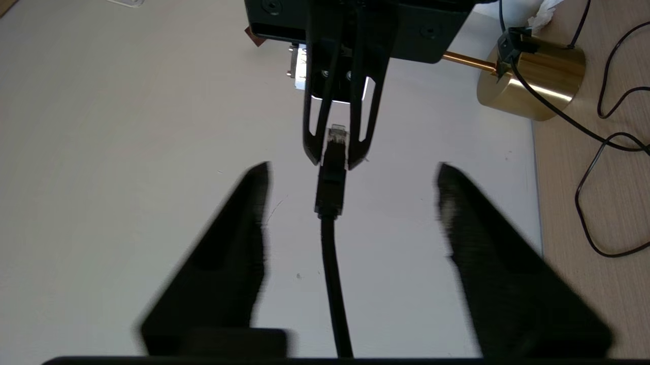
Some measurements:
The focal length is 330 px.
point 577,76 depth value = 511 mm
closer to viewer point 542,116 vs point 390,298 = point 390,298
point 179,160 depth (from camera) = 462 mm
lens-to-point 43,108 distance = 465 mm
